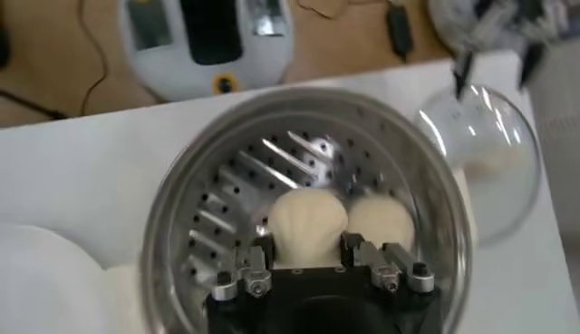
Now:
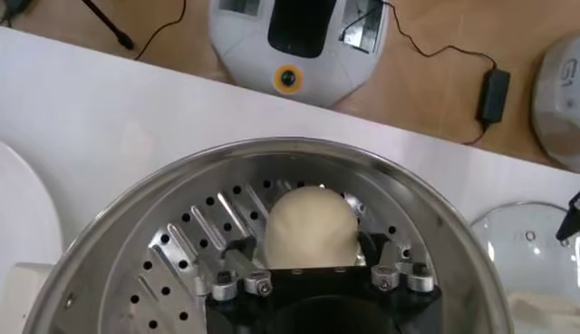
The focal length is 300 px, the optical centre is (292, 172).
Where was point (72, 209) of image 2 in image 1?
[107, 253]
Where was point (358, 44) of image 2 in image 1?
[271, 31]
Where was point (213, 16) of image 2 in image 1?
[133, 61]
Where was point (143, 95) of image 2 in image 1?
[123, 139]
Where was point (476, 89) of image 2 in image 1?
[384, 29]
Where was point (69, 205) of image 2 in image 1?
[103, 251]
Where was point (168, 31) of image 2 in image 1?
[96, 91]
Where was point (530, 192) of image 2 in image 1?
[445, 86]
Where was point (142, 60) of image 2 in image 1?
hidden
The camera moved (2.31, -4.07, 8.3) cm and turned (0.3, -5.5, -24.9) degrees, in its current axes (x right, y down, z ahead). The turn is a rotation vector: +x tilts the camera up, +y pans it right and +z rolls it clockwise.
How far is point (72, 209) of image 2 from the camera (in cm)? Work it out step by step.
Same point in image 1: (107, 253)
Lens distortion: small
Corrected for the turn = (107, 253) rotated by (-0.3, 5.5, 24.9) degrees = (128, 175)
Shift in x = 128 - 72 = 56 px
Pixels from centre = 128 - 292 = -164 px
Depth = (focal length * move right - pixels from centre * move ahead) / shift = (300 * 2.31 - (-164) * 8.3) / 56 = (693 - (-1361.2)) / 56 = 2054.2 / 56 = 36.7 cm
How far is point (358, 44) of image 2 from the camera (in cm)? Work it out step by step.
Same point in image 1: (271, 31)
Lens distortion: small
Corrected for the turn = (271, 31) rotated by (-0.3, 5.5, 24.9) degrees = (360, 42)
Shift in x = 360 - 358 = 2 px, too small to triangulate
Depth by eye ≈ 94.2 cm
